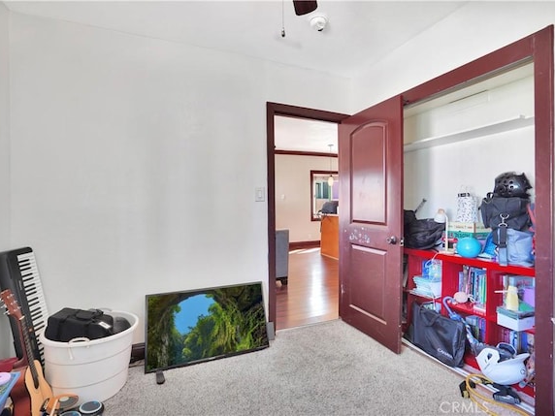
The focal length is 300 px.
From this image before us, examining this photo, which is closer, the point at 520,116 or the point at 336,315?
the point at 520,116

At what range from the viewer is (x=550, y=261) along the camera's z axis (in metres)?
1.47

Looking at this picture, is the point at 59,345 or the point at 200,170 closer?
the point at 59,345

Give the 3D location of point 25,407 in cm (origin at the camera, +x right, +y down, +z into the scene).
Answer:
(-122, 97, 147)

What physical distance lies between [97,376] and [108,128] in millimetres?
1629

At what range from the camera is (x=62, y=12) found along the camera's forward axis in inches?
78.0

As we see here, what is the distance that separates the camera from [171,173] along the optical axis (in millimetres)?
2349

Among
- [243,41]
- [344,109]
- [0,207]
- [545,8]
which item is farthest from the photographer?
[344,109]

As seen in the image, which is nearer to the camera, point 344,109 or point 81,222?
point 81,222

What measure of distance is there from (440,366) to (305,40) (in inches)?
102

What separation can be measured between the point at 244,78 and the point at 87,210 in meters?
1.61

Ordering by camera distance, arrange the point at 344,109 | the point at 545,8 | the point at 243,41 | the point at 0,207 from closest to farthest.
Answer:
the point at 545,8, the point at 0,207, the point at 243,41, the point at 344,109

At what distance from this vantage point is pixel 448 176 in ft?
8.17

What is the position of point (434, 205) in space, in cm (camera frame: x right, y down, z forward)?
(140, -3, 263)

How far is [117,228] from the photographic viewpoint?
2208 mm

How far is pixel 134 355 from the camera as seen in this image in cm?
223

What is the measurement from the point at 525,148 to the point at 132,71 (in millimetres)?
2836

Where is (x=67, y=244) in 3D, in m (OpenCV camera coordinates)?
(-1.45, 0.25, 2.09)

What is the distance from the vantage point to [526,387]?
1788 millimetres

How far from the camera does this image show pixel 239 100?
2555mm

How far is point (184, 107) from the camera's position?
2.39m

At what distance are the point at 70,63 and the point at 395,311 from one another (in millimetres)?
2952

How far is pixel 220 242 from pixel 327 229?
4426 mm
